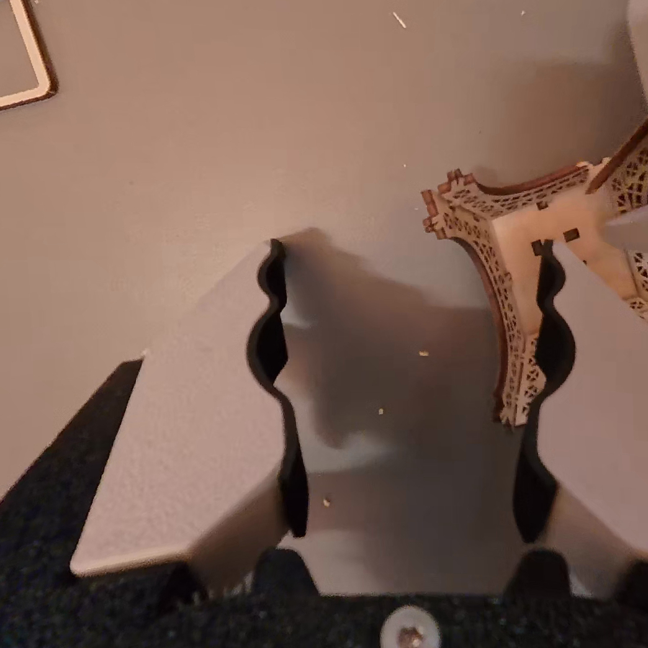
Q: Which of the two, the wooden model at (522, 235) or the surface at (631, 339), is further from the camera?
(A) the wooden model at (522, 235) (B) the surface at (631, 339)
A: A
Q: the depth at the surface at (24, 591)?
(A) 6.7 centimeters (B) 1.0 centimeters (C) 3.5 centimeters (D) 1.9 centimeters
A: A
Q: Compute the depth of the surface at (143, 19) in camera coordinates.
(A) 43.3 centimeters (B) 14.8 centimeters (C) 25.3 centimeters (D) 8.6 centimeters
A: B
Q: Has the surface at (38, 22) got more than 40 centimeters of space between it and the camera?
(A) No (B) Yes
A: A
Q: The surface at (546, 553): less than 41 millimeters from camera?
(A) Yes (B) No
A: B
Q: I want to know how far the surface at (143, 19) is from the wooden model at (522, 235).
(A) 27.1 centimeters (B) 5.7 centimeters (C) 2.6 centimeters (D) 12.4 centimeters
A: D
